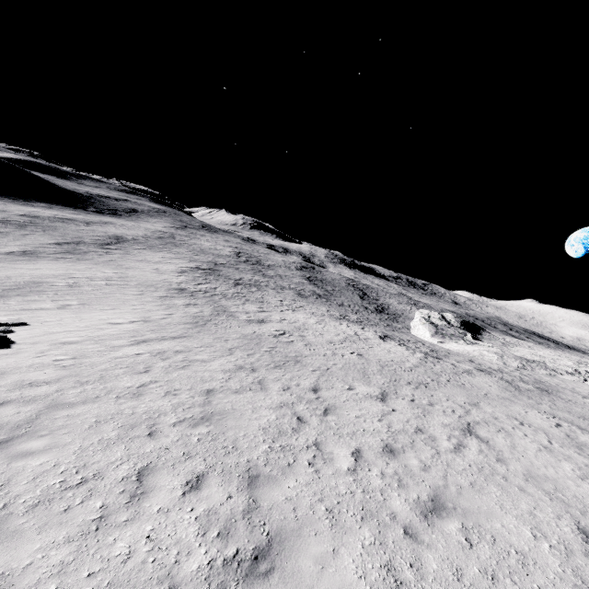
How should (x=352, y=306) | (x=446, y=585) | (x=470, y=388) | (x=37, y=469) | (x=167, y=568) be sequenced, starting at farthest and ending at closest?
(x=352, y=306)
(x=470, y=388)
(x=37, y=469)
(x=446, y=585)
(x=167, y=568)

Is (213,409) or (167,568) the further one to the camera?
(213,409)

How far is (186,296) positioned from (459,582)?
30.0 metres

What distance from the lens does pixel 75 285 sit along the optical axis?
2792cm

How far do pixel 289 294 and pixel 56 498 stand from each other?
151 feet

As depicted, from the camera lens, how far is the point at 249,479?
611 centimetres

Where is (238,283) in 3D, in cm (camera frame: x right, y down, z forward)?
(-909, -173, 4809)

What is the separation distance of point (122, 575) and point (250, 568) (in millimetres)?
1734

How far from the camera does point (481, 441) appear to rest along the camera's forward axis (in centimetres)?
982

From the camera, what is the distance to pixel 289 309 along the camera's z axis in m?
36.3

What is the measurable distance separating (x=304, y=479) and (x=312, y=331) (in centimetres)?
1870

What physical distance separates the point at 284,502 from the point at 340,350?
48.2 ft

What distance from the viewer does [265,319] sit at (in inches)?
1037

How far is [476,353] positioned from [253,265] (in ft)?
167

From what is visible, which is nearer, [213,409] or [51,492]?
[51,492]

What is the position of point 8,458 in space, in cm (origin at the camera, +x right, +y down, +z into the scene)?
(-561, 323, 579)

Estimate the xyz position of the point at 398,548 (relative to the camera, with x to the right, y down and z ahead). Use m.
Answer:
(1.81, 4.39, 5.10)

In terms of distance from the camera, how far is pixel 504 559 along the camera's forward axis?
523 centimetres

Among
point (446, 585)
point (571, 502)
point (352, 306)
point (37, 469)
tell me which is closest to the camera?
point (446, 585)

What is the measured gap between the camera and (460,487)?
278 inches

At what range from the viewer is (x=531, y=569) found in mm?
5102

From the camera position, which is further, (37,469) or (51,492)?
(37,469)

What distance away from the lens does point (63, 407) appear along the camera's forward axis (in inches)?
307
